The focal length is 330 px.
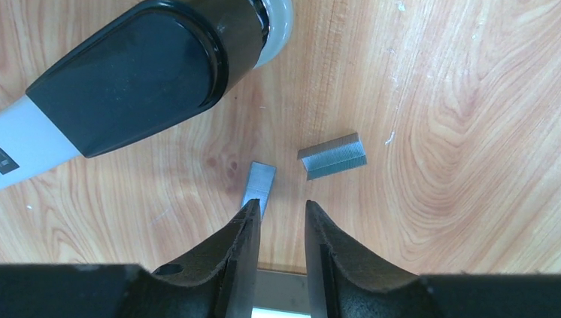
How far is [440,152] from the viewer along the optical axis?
14.3 centimetres

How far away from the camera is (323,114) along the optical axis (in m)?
0.141

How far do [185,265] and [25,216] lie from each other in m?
0.190

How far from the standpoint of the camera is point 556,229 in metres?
0.157

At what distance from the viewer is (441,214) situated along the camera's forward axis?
16.2 cm

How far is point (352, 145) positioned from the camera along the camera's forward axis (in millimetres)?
141

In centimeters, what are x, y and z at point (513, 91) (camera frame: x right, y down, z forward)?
(9.1, -2.6, 12.5)

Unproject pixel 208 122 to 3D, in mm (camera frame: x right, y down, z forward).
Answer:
(-33, -17, 150)

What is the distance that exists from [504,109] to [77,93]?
150 mm

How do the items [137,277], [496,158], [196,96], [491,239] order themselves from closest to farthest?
[137,277], [196,96], [496,158], [491,239]

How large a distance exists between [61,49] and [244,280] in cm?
12.9

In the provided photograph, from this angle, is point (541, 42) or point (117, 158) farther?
point (117, 158)

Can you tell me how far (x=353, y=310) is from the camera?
4.9cm

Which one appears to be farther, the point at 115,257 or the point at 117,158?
the point at 115,257

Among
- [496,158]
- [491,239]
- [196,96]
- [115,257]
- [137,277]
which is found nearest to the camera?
[137,277]

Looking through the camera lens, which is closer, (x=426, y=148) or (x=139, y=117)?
(x=139, y=117)

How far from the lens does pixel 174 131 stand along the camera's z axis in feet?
0.510

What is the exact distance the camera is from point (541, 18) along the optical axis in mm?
111

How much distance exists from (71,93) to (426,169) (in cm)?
13.9

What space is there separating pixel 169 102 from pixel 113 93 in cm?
1.5

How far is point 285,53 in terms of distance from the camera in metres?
0.129

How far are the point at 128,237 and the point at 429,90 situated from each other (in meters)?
0.187

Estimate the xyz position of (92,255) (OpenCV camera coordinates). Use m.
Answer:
(-0.126, 0.065, 0.216)
